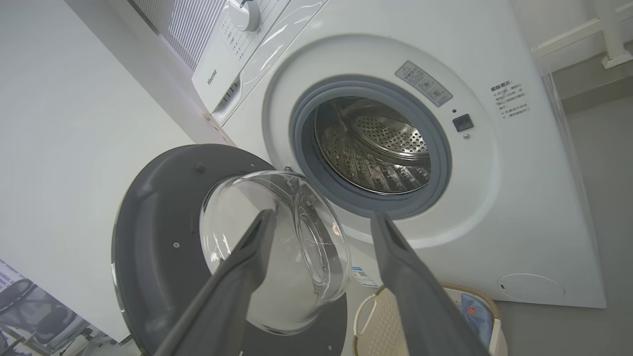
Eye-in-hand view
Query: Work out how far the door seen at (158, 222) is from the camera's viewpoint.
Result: It's 264 millimetres away.
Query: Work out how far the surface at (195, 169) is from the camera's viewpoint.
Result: It's 322 millimetres away.
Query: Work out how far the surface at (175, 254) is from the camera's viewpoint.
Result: It's 263 millimetres away.
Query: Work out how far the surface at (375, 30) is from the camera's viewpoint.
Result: It's 307 millimetres away.
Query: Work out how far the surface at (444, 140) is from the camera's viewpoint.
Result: It's 375 millimetres away.
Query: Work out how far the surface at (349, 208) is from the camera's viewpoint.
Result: It's 590 millimetres away.
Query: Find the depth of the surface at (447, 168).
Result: 401 millimetres or so.
